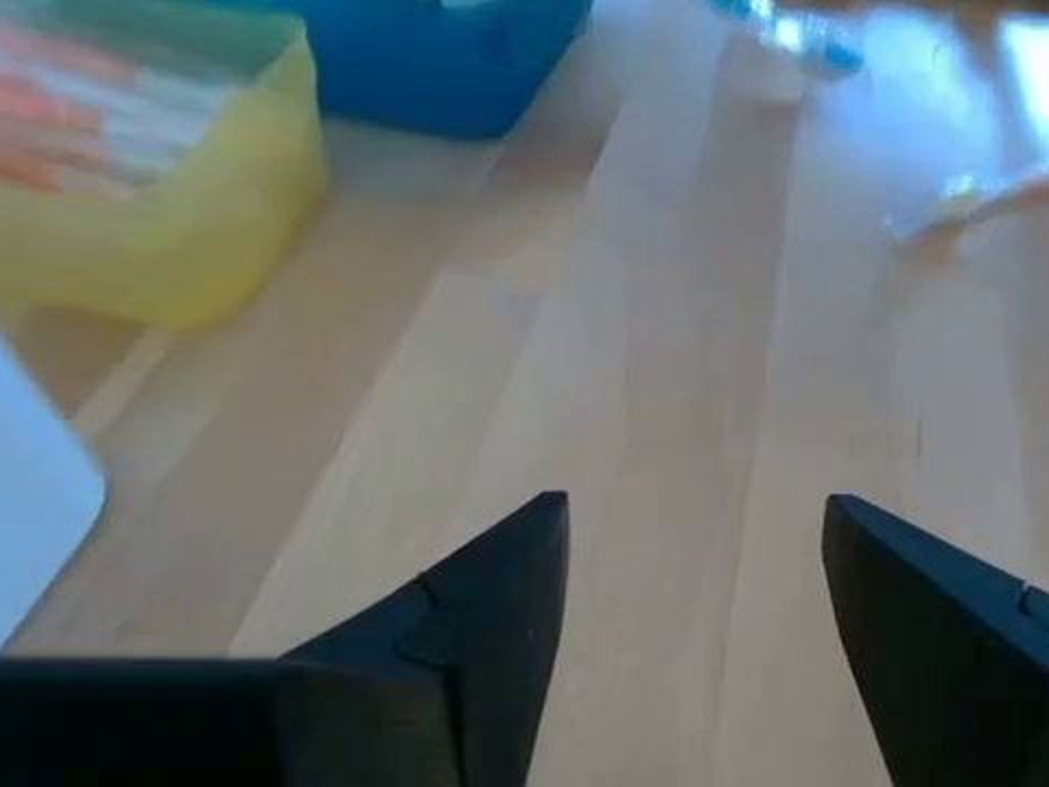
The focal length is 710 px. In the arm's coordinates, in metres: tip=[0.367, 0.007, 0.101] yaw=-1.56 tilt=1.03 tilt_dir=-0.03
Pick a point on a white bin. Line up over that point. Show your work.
White bin: pixel (14, 482)
Where the gripper would land: (640, 719)
Error right in the image ≈ -0.170 m
Error up in the image ≈ 0.047 m
Image right, in the arm's axes = (cos(yaw), sin(yaw)) = (cos(-1.56), sin(-1.56)) = (0.011, -1.000)
Image up, in the arm's axes = (-sin(yaw), cos(yaw)) = (1.000, 0.011)
Move = error right · image right + error up · image up = -0.170 · (0.011, -1.000) + 0.047 · (1.000, 0.011) = (0.045, 0.171) m
Target = tip + move = (0.367, 0.007) + (0.045, 0.171) = (0.412, 0.178) m
Length of the move = √(0.045² + 0.171²) = 0.177 m
Lined up to begin with (within 0.02 m)? 0.177 ≥ 0.02, so no
